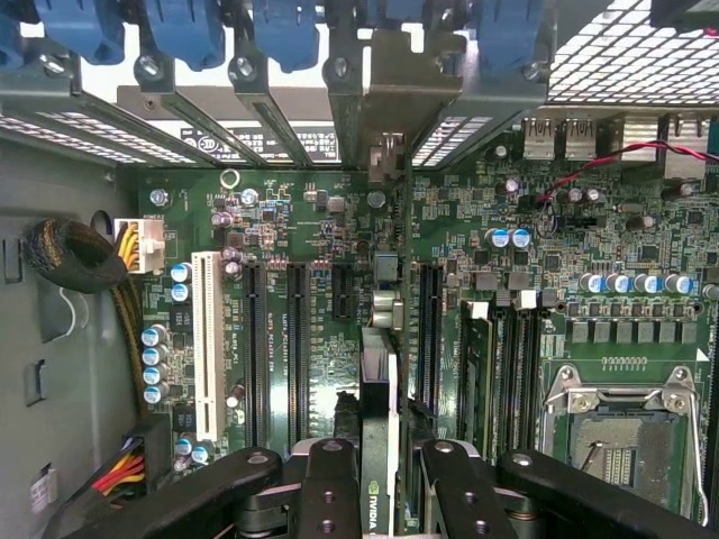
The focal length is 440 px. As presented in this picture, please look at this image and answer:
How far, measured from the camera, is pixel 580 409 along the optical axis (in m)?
0.207

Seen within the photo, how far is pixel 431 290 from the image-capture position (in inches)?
8.06

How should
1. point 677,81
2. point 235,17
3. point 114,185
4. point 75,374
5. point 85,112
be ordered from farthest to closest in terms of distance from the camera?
point 114,185, point 75,374, point 677,81, point 85,112, point 235,17

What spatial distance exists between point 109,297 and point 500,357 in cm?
18.0

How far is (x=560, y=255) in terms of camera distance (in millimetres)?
206

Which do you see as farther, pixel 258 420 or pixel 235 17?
pixel 258 420

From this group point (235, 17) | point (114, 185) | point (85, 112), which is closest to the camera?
point (235, 17)

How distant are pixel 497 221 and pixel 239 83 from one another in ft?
0.469

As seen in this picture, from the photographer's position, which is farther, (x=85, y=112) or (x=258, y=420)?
(x=258, y=420)

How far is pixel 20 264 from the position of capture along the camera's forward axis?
143 mm

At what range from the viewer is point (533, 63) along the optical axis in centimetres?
9.1

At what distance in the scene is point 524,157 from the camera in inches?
7.41

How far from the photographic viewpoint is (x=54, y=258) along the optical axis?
142mm

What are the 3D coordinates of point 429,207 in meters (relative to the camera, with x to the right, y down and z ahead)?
(0.033, -0.031, 0.204)

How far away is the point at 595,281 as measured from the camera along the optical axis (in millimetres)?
202

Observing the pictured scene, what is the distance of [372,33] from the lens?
0.299 feet

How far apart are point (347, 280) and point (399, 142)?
8.1cm

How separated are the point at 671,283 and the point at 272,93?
0.658ft

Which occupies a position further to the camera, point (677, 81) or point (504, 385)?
point (504, 385)

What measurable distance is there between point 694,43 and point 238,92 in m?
0.113

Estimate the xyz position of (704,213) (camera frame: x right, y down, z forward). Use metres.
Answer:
(0.163, -0.029, 0.205)

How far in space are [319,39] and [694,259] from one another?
210mm

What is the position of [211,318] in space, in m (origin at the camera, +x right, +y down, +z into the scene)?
(-0.066, 0.020, 0.197)
